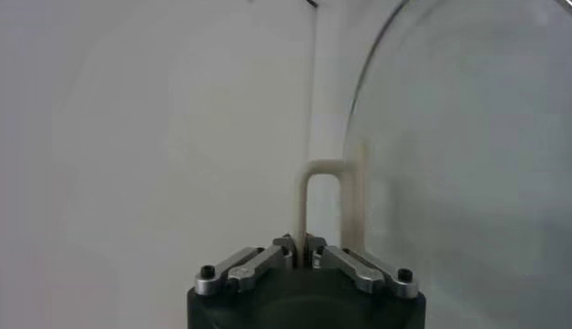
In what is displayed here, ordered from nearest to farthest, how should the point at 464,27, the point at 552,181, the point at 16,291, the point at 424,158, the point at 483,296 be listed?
the point at 552,181, the point at 483,296, the point at 464,27, the point at 424,158, the point at 16,291

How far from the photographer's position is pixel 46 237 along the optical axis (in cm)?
50.8

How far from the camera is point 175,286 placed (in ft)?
1.725

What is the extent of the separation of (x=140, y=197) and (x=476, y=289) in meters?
0.515

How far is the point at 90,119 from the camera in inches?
20.69

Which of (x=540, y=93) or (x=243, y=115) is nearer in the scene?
(x=540, y=93)

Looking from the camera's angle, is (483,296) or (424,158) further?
(424,158)

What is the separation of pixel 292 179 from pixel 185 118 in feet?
0.735

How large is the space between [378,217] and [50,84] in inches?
23.14

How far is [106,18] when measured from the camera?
0.538 m

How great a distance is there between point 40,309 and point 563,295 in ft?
2.226

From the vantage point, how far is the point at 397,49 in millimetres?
256

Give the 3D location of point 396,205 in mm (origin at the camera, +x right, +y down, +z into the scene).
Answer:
(90, 33, 244)

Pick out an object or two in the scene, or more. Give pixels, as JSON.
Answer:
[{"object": "glass", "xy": [468, 160]}]

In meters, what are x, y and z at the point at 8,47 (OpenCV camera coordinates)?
(-0.482, -0.202, 0.519)

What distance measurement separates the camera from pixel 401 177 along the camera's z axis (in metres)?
0.240

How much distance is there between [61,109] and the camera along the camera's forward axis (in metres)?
0.522

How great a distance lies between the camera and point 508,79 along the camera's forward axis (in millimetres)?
150
